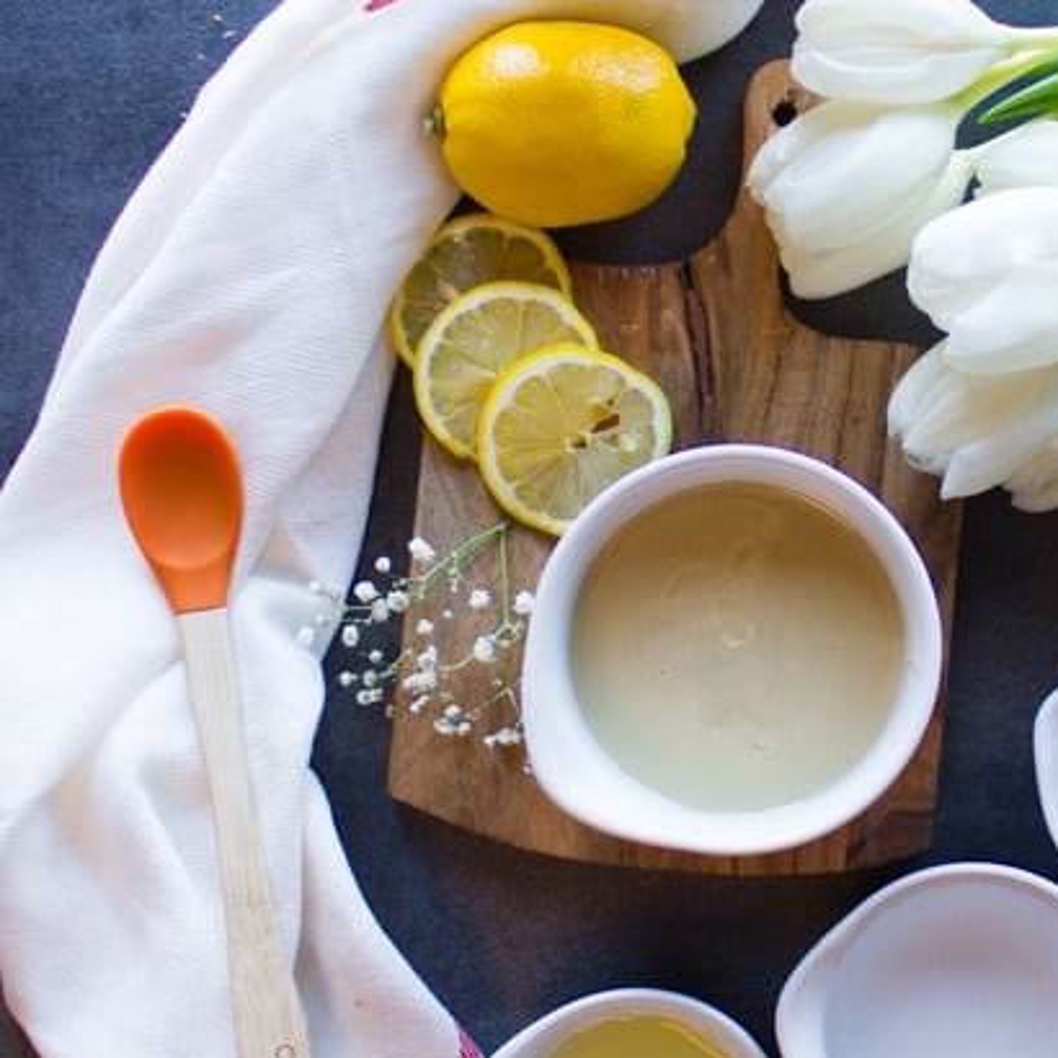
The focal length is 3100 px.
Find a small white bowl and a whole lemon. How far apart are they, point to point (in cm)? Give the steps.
Small white bowl: at (726, 664), depth ~ 96.3 cm
Whole lemon: at (563, 122), depth ~ 96.7 cm
Gap in the image plane ~ 17.6 cm
Depth gap = 96.7 - 96.3 = 0.4 cm
Distance = sqrt(gap in the image plane**2 + depth gap**2) = sqrt(17.6**2 + 0.4**2) = 17.6 cm
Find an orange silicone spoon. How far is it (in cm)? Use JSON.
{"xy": [194, 581], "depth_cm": 97.8}
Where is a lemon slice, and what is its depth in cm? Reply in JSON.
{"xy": [566, 432], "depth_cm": 99.0}
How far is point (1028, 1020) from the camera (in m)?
0.982
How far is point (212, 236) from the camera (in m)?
0.980
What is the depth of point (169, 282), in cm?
97.8
